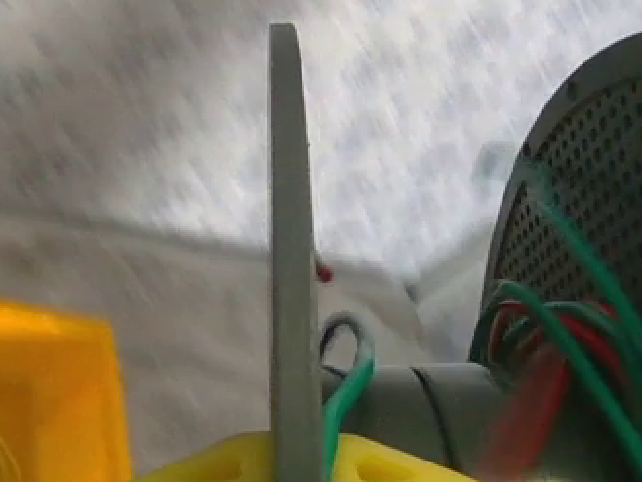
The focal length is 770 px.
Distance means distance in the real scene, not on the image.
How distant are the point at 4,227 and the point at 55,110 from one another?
0.341 ft

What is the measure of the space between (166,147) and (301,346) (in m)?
0.532

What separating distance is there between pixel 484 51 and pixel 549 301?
1.581 ft

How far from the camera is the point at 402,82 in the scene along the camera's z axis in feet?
2.013

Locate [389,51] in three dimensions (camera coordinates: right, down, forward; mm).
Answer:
(51, -143, 575)

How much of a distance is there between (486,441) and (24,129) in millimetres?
459

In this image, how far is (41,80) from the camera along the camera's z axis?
47.5 centimetres

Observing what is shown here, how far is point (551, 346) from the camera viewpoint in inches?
5.70

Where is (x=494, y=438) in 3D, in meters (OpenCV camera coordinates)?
(0.027, 0.031, 0.125)

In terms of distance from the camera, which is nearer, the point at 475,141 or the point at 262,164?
the point at 262,164

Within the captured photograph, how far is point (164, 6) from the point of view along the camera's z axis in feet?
1.507

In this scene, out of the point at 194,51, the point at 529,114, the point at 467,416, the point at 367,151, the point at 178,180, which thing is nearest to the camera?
the point at 467,416

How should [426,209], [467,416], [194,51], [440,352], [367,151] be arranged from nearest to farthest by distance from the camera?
1. [467,416]
2. [194,51]
3. [367,151]
4. [426,209]
5. [440,352]

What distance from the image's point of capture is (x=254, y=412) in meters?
0.626

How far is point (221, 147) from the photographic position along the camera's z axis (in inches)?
23.83

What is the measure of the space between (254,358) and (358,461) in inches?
23.10

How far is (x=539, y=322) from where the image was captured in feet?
0.505

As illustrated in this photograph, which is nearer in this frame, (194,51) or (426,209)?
(194,51)

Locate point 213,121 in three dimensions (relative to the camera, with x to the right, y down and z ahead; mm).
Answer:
(-81, -90, 572)

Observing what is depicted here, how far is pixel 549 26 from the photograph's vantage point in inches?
24.24

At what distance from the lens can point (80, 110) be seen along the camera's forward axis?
51.1 centimetres

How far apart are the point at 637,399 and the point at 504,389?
2.2 cm

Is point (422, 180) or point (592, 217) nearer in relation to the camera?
point (592, 217)
